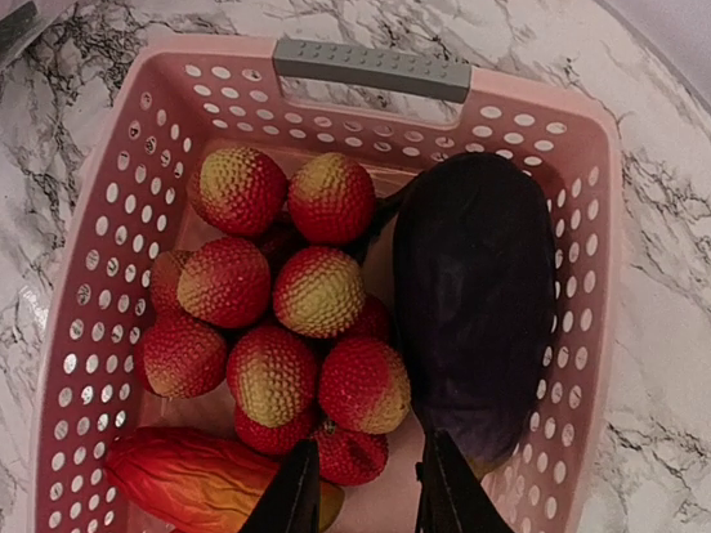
Operator: Cutting the print down the middle and keeping only the right piece, would you still have most of the pink basket at column 197, row 94?
Robot: No.
Operator: Poking the pink basket at column 197, row 94 so it moves away from the image's vertical centre line: left or right side?
Robot: Right.
Operator: After the wrist spins the camera 360 degrees about its viewing axis, where does the dark eggplant at column 472, row 232 appear, left or right?
Robot: Right.
